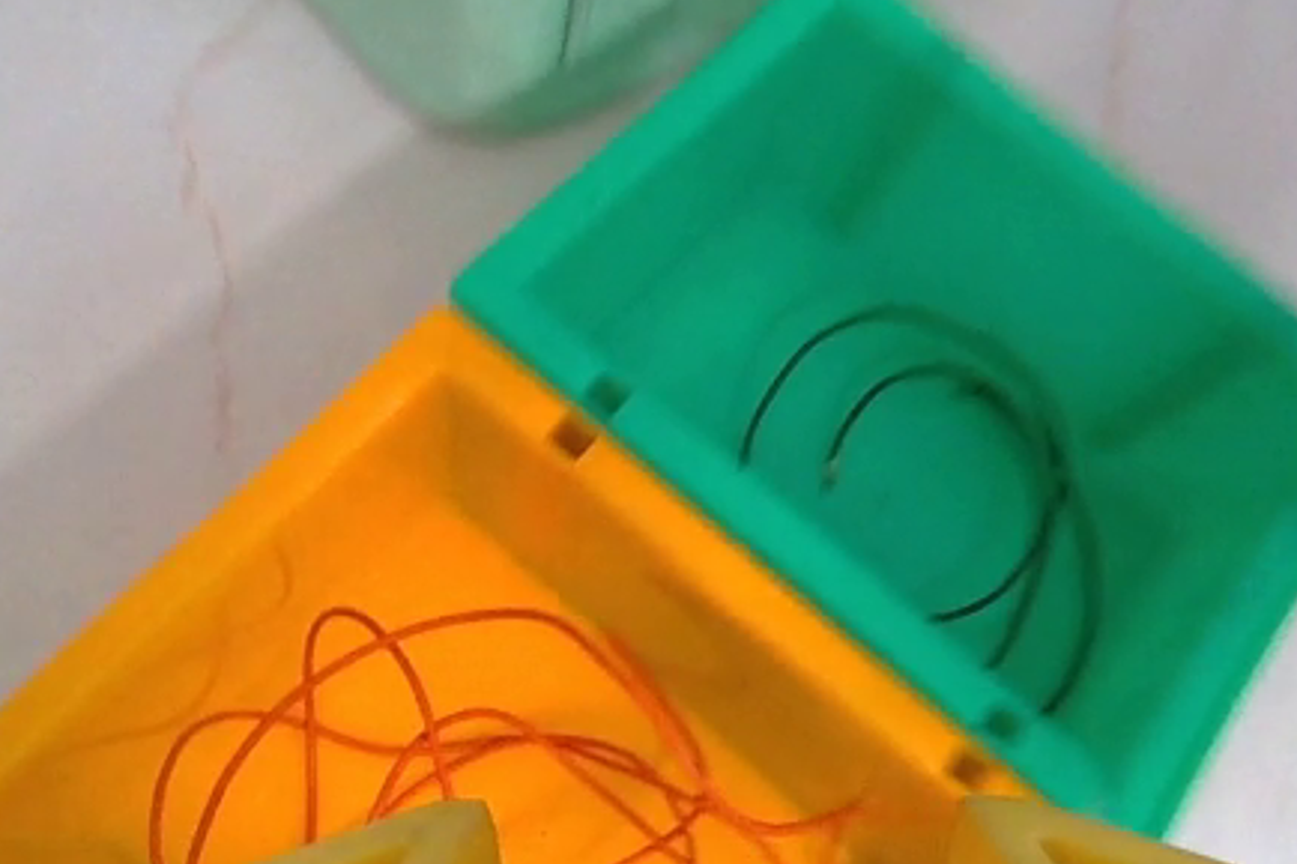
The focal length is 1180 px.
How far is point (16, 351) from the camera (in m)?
0.27
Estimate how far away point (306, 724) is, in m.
0.25
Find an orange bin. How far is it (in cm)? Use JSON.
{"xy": [446, 491], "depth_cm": 25.9}
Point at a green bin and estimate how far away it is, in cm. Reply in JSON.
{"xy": [990, 408], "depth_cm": 30.8}
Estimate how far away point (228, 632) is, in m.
0.20
